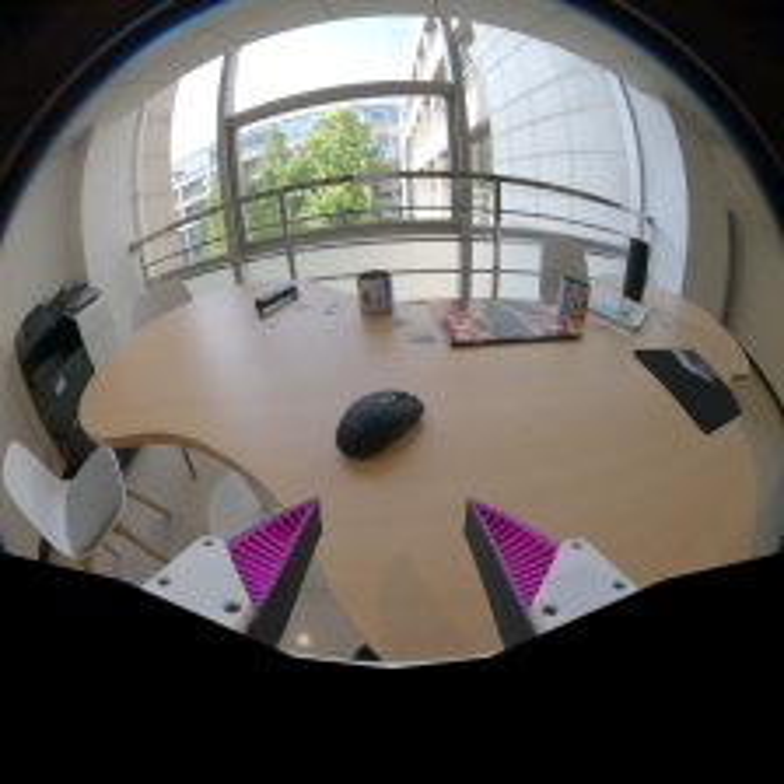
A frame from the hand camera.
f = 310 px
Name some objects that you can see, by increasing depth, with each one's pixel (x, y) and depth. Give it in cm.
- black computer mouse: [369, 425], 31.4 cm
- printed mug: [572, 299], 55.3 cm
- printed mug: [372, 288], 57.6 cm
- black stapler: [274, 299], 71.6 cm
- white chair: [236, 505], 108.5 cm
- white chair: [169, 295], 117.8 cm
- white chair: [561, 257], 132.3 cm

